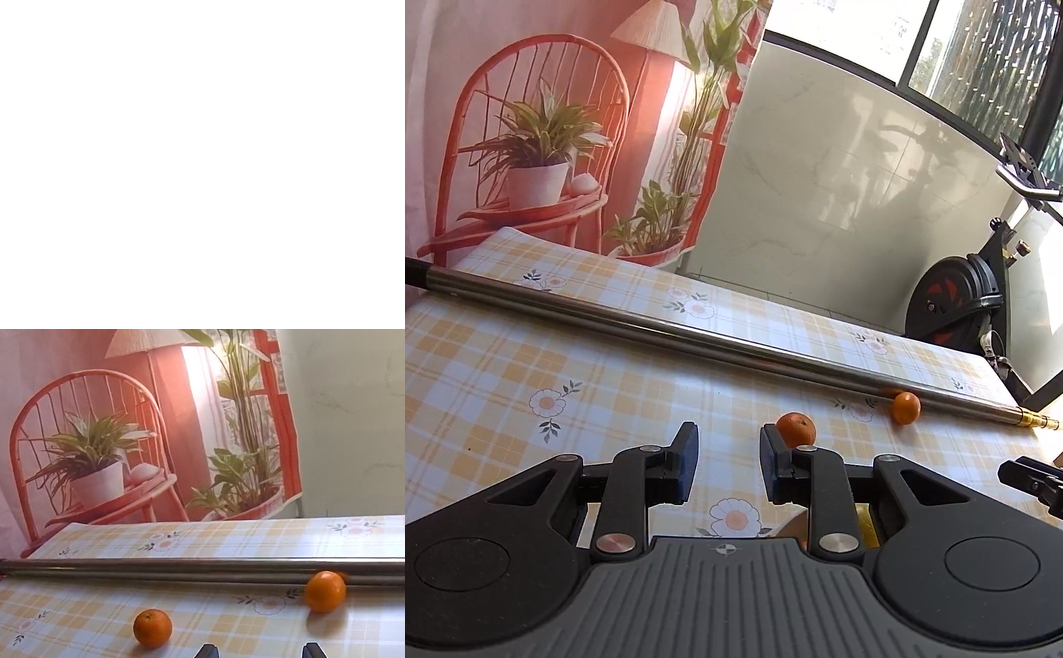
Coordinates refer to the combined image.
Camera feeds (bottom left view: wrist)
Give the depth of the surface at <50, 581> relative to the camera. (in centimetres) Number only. 52.1
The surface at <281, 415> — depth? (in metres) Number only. 1.208
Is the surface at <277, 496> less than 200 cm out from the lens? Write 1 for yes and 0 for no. 1
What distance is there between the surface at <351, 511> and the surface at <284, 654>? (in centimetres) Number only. 124.8
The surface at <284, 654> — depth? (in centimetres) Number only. 27.1
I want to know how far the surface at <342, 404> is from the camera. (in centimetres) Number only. 127.3
